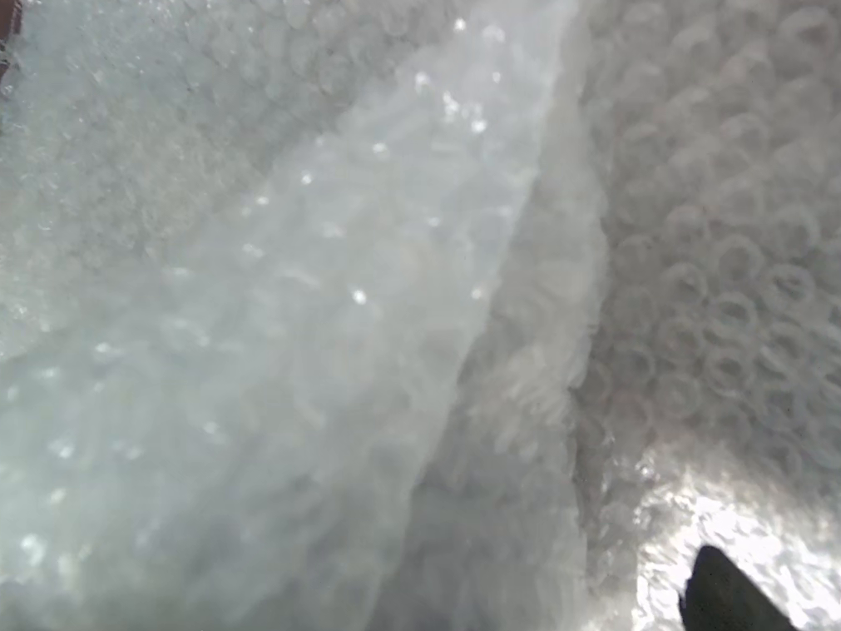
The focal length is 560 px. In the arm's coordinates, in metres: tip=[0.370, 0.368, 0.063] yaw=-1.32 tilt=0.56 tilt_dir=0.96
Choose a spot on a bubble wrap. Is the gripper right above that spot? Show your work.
Bubble wrap: pixel (749, 174)
Spot straight below the gripper: (544, 465)
Error right in the image ≈ 0.044 m
Error up in the image ≈ 0.066 m
Image right, in the arm's axes = (cos(yaw), sin(yaw)) = (cos(-1.32), sin(-1.32)) = (0.248, -0.969)
Image up, in the arm's axes = (-sin(yaw), cos(yaw)) = (0.969, 0.248)
Move = error right × image right + error up × image up = 0.044 × (0.248, -0.969) + 0.066 × (0.969, 0.248) = (0.075, -0.026) m
New position = tip + move = (0.370, 0.368) + (0.075, -0.026) = (0.445, 0.342) m
Length of the move = √(0.075² + (-0.026)²) = 0.079 m
Lined up (within 0.02 m)? 0.079 ≥ 0.02, so no
